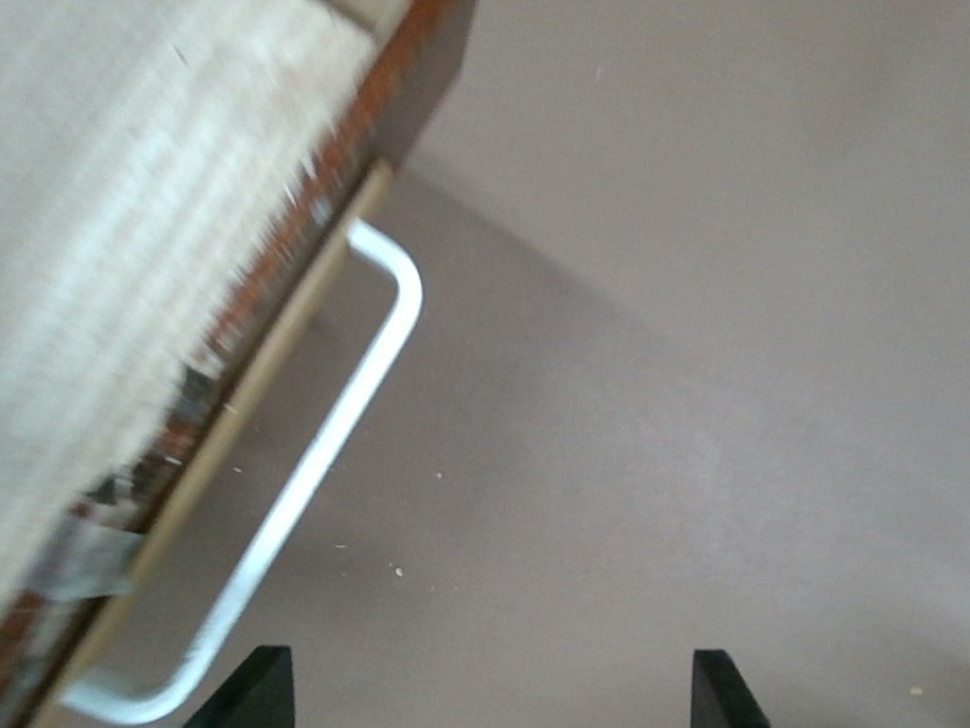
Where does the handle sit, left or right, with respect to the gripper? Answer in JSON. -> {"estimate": "left"}
